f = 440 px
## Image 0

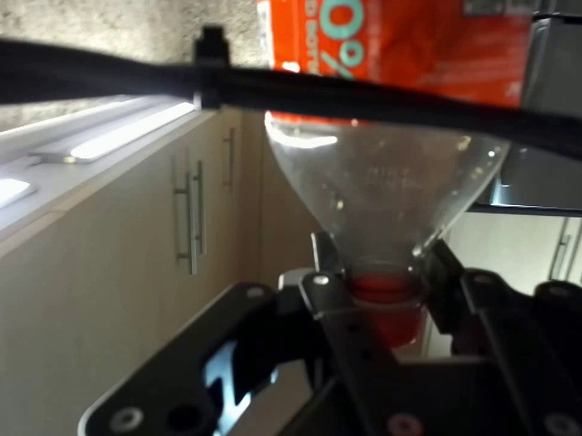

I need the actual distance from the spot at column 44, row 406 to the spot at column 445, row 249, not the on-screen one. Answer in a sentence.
The actual distance between the spot at column 44, row 406 and the spot at column 445, row 249 is close to 16.0 in.
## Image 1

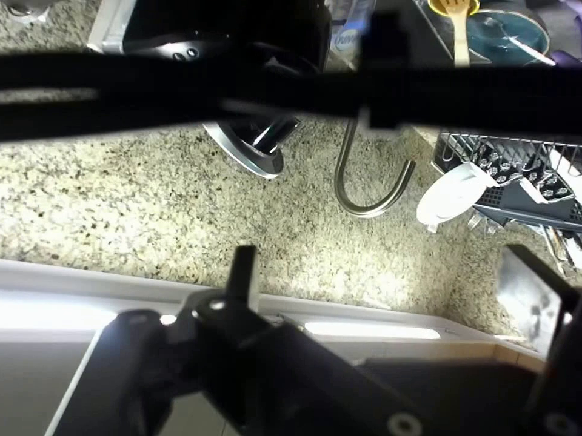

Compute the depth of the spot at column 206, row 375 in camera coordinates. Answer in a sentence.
The scene depth at the spot at column 206, row 375 is 4.6 in.
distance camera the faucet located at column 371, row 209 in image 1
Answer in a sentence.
The camera sees the faucet located at column 371, row 209 in image 1 at a depth of 37.6 in.
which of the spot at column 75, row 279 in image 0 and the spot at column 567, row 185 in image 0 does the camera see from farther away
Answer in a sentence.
Of the pair the spot at column 75, row 279 in image 0 and the spot at column 567, row 185 in image 0, the one farther out is the spot at column 567, row 185 in image 0.
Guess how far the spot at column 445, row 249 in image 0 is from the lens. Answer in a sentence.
The spot at column 445, row 249 in image 0 sits 5.9 in from the camera.
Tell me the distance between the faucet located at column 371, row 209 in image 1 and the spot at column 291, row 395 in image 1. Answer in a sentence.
The distance from the faucet located at column 371, row 209 in image 1 to the spot at column 291, row 395 in image 1 is 35.0 in.
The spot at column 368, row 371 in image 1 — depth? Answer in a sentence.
Along the camera's viewing axis, the spot at column 368, row 371 in image 1 is 3.4 in out.
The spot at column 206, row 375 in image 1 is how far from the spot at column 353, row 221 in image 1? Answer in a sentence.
The spot at column 206, row 375 in image 1 lies at a distance from the spot at column 353, row 221 in image 1 of about 45.0 in.
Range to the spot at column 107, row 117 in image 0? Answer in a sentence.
The estimated depth of the spot at column 107, row 117 in image 0 from the camera is 45.2 in.
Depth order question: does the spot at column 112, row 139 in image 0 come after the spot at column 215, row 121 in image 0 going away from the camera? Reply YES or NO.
NO.
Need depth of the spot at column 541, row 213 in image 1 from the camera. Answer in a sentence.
The camera's distance to the spot at column 541, row 213 in image 1 comes out to 52.2 in.
